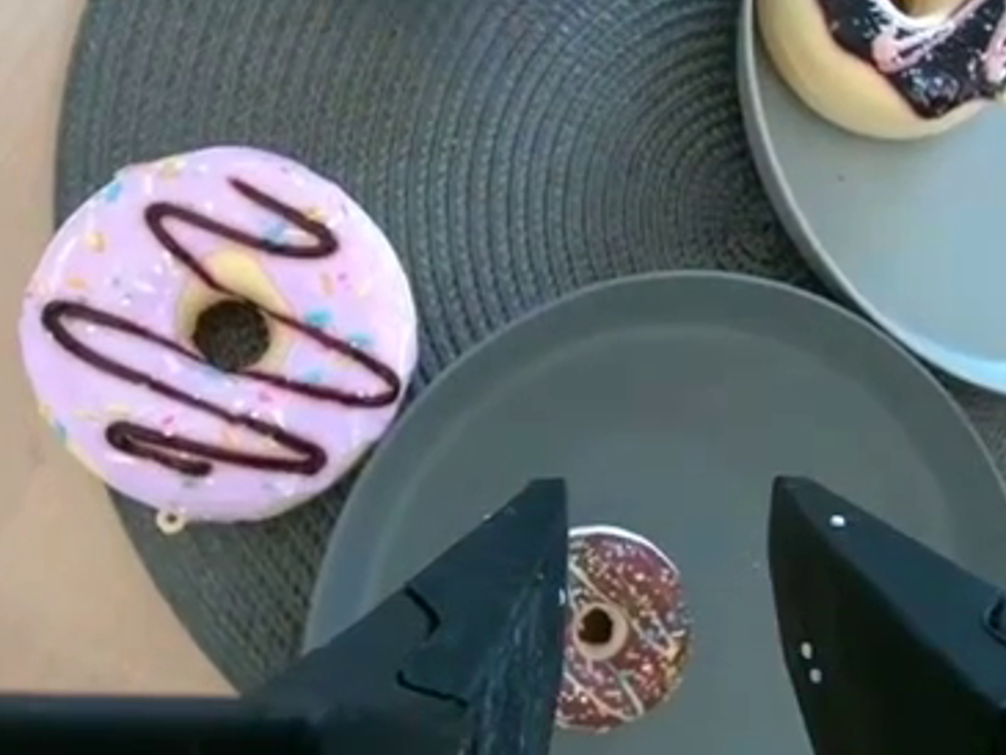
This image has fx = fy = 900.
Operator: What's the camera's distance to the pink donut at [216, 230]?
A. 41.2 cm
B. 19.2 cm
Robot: B
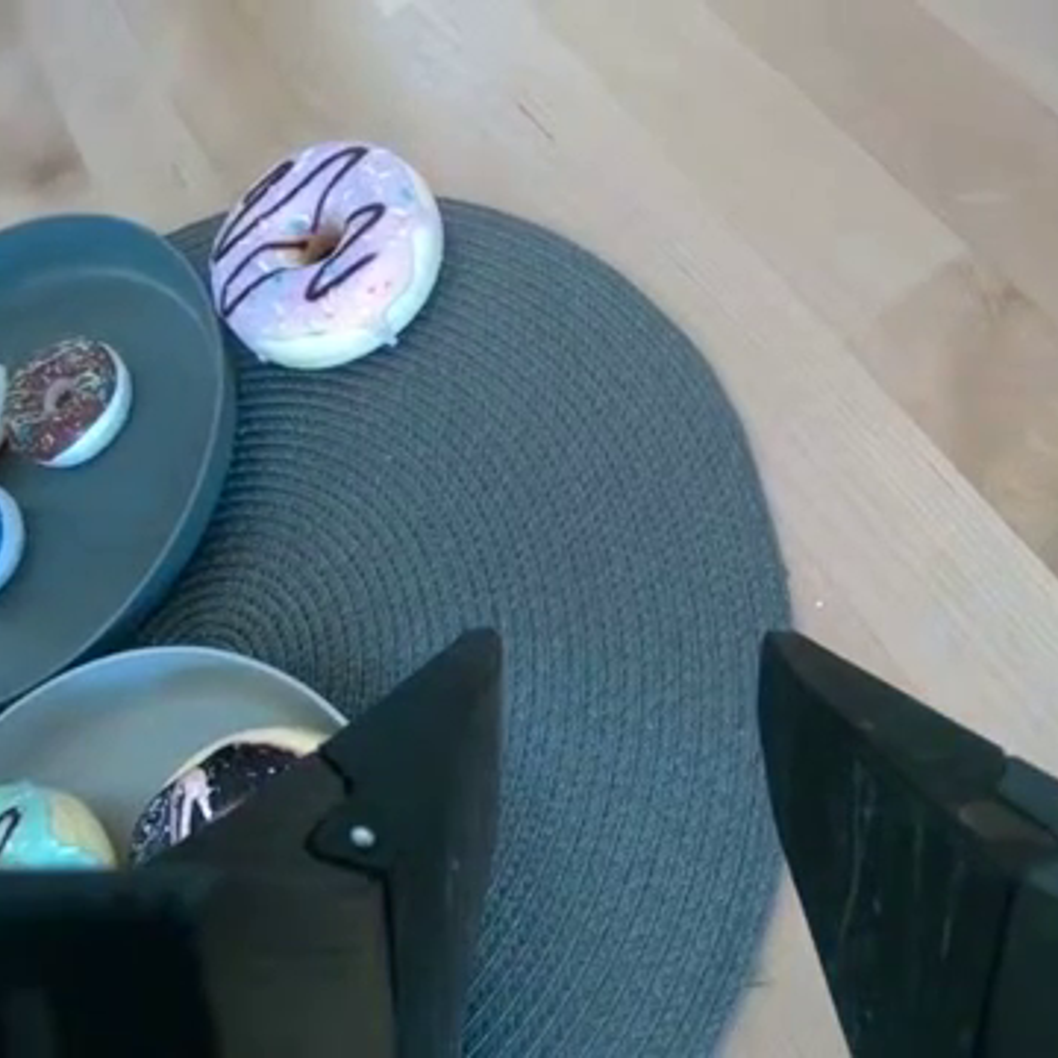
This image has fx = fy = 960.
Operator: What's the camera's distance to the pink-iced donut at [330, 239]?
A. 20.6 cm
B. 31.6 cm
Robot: B
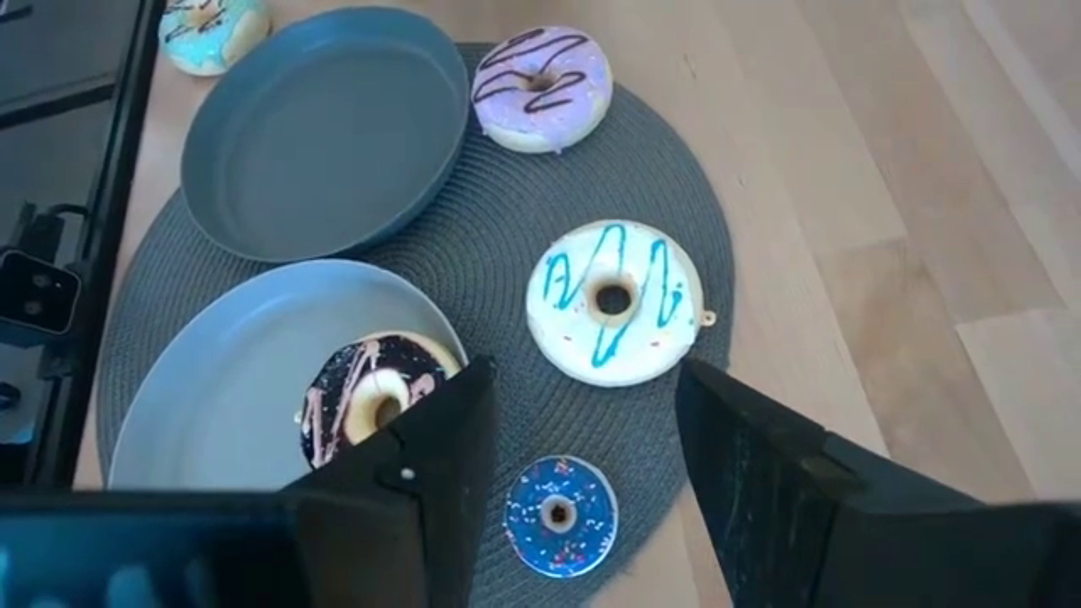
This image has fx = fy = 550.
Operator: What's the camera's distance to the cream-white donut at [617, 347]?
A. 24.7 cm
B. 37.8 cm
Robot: A
